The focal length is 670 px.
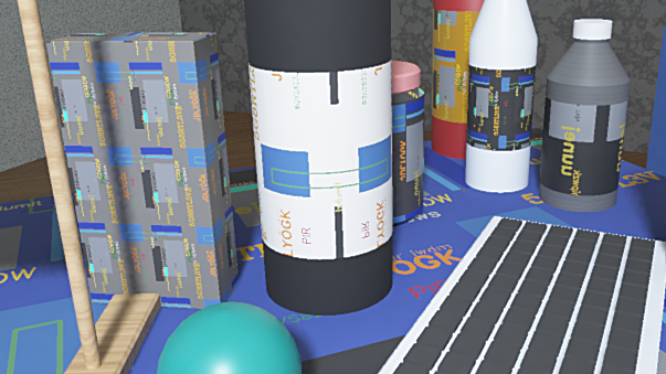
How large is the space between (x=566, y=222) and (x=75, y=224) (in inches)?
15.14

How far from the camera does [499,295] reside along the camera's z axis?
41.0 centimetres

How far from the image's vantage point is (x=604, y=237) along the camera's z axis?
480mm

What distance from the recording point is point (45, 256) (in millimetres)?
528

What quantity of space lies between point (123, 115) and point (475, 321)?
23.9cm

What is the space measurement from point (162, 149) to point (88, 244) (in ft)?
0.29

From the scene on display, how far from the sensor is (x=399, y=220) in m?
0.55

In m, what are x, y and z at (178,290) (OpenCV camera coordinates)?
(-0.100, 0.067, 0.440)

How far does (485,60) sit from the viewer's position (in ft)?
1.92

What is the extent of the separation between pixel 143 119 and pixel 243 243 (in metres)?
0.16

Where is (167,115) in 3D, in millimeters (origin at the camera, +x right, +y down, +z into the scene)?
(-97, -42, 398)

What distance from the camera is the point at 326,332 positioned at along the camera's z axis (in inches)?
16.14

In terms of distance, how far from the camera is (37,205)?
0.63m

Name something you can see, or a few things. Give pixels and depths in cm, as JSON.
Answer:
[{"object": "keyboard", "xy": [524, 352], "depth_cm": 35.8}, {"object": "box", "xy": [148, 163], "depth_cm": 41.2}, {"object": "bottle", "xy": [501, 73], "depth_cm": 58.3}]

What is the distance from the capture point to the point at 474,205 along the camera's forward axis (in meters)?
0.59
